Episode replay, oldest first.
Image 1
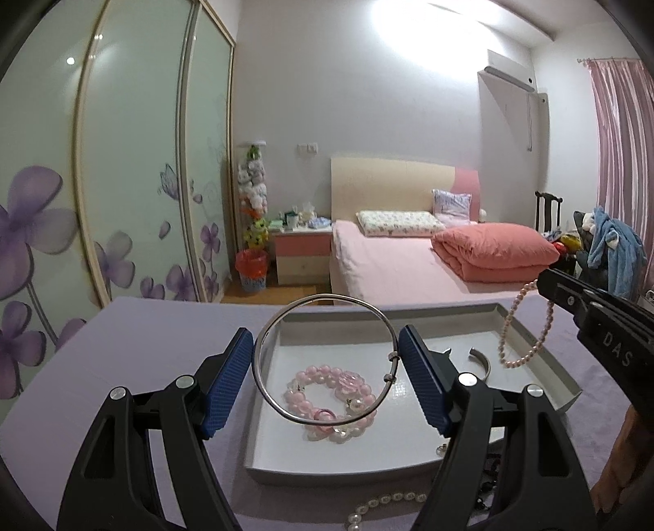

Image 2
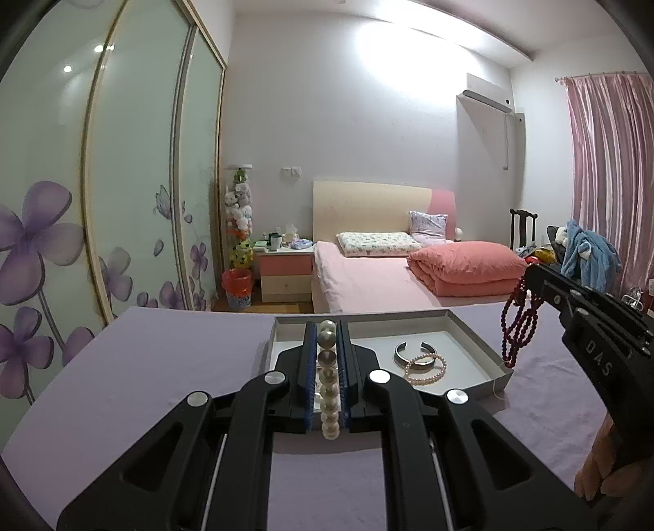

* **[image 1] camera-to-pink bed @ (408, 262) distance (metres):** 1.36
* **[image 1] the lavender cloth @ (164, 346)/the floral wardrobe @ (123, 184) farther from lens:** floral wardrobe
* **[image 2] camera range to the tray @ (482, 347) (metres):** 0.32
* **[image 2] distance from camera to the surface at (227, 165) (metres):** 2.04
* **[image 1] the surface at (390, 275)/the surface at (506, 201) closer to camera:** surface at (390, 275)
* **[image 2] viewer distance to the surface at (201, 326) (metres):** 0.42
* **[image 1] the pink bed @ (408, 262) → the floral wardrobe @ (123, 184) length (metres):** 1.46
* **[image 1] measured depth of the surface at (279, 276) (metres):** 2.03
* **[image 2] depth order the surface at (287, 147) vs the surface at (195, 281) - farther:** surface at (287, 147)
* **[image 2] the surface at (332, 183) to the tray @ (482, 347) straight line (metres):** 2.04
